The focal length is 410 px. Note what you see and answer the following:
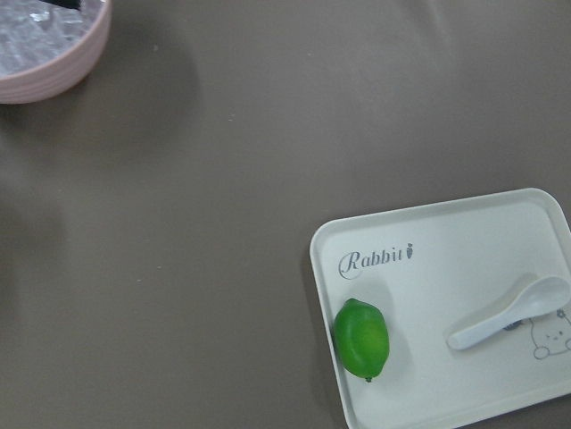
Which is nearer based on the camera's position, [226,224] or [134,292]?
[134,292]

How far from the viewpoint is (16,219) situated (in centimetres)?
39.1

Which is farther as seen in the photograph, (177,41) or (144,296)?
(177,41)

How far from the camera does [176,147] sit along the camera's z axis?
1.431ft

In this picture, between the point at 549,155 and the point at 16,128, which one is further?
the point at 549,155

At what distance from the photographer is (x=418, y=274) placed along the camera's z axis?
43.8 centimetres

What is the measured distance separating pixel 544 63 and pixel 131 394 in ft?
2.082

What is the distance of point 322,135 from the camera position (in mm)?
468

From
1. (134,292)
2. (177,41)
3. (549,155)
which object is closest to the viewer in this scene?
(134,292)

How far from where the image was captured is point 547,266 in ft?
1.532

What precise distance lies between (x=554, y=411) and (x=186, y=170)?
45.2cm

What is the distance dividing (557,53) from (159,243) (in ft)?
1.892

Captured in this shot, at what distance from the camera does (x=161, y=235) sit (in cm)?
40.8

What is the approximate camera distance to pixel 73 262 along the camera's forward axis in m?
0.388

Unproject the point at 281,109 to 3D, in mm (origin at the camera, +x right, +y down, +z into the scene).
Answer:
(-5, -121, 469)

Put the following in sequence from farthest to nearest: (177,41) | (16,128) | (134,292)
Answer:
(177,41), (16,128), (134,292)

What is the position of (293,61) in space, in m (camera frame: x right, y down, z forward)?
(0.008, -0.183, 0.489)

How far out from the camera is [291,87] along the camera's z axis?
18.87 inches

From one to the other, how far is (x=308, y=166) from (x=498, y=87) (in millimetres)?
281

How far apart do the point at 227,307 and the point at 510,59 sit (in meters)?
0.483

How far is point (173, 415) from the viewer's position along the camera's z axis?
1.201 feet

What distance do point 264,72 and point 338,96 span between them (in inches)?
3.54

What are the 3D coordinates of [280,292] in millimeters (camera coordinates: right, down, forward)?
(-5, 75, 411)
